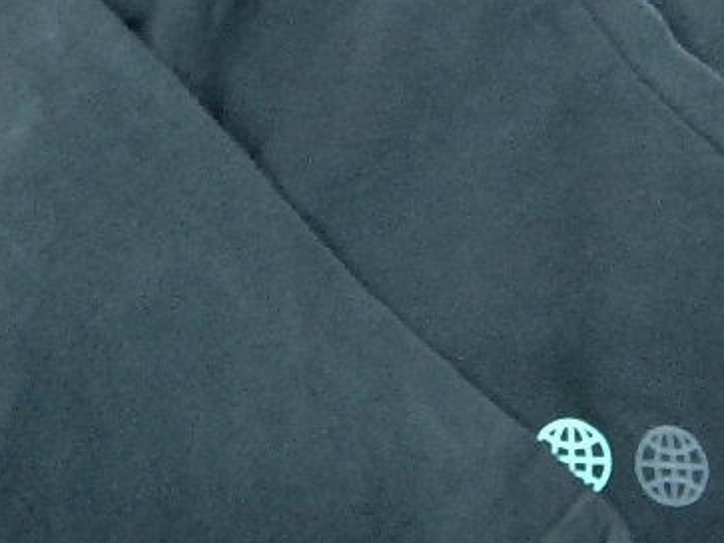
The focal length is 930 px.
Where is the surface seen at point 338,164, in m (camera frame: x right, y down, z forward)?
(-0.006, -0.025, 0.223)

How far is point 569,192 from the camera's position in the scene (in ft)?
0.755

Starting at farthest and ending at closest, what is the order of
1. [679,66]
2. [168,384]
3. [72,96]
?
1. [679,66]
2. [72,96]
3. [168,384]

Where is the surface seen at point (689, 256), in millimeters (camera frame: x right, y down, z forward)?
(83, -4, 230)

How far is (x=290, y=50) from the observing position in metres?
0.233

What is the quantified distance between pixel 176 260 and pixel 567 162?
3.92 inches

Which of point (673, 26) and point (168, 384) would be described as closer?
point (168, 384)

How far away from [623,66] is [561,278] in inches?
2.45

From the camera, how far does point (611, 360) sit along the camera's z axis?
22.1 centimetres

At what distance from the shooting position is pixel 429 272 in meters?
0.217

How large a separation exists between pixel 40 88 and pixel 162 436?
86 mm

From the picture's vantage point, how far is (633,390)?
221 millimetres

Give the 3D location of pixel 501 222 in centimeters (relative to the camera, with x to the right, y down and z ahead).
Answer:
(3.4, -1.2, 22.5)

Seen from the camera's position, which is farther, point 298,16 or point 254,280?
point 298,16

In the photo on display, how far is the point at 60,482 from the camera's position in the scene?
18.5 centimetres

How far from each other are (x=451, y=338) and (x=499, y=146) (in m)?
0.052

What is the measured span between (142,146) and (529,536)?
0.122m

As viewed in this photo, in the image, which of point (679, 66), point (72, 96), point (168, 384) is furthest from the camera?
point (679, 66)

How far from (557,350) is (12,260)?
123 millimetres

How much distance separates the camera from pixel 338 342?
0.202 meters

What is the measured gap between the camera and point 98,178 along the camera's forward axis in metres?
0.210

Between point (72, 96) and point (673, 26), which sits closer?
point (72, 96)

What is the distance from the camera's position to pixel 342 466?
193 millimetres
